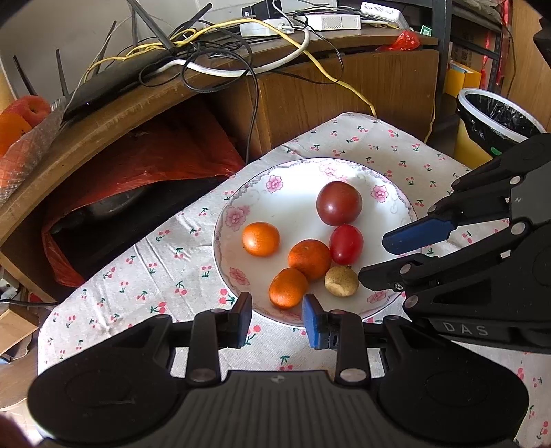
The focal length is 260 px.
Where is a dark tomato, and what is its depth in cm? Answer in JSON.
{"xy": [339, 201], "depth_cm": 21.1}
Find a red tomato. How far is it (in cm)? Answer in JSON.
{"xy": [347, 240], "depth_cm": 19.8}
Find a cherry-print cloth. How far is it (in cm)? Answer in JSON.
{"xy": [167, 273], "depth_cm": 23.3}
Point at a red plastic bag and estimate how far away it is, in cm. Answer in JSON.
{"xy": [182, 143], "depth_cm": 35.2}
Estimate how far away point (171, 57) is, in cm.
27.1
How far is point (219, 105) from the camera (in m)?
0.429
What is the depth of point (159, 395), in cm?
4.6
